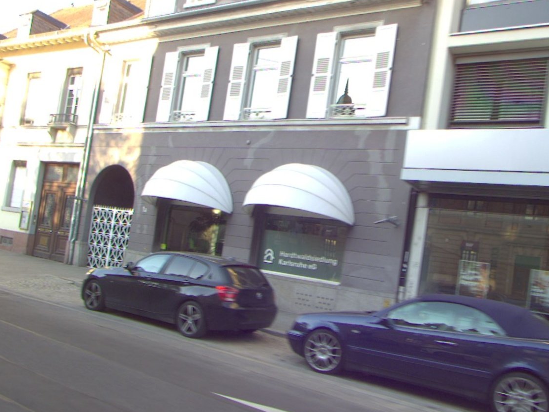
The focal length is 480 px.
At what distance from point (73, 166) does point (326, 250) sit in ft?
37.7

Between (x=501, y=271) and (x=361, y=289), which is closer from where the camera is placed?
(x=361, y=289)

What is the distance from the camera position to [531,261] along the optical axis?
13348 millimetres

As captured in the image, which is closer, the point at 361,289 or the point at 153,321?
the point at 153,321

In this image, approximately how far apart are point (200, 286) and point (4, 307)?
3.68 metres

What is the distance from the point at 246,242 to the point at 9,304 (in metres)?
6.22

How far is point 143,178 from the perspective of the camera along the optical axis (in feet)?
55.1

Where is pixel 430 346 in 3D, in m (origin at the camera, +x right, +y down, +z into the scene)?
(2.00, 1.73, 5.98)

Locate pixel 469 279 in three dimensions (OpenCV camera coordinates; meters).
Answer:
(4.45, 1.60, 10.67)

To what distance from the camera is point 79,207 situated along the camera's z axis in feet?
59.9

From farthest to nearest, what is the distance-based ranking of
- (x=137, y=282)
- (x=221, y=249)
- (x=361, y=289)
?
(x=221, y=249) > (x=361, y=289) > (x=137, y=282)

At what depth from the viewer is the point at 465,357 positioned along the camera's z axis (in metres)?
5.72

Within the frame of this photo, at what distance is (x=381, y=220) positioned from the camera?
38.7ft

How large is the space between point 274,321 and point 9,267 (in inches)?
413

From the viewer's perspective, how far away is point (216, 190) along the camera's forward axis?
46.6 feet

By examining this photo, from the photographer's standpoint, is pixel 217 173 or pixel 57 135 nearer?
pixel 217 173

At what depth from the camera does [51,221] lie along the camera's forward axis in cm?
1982

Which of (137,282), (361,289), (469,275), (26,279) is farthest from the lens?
(26,279)

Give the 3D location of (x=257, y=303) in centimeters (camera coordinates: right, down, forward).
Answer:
(-28, 164, 846)

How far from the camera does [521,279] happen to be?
13368mm

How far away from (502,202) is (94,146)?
1432 centimetres

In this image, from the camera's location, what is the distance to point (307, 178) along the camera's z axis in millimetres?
12036

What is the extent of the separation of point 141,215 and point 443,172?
10.3 meters
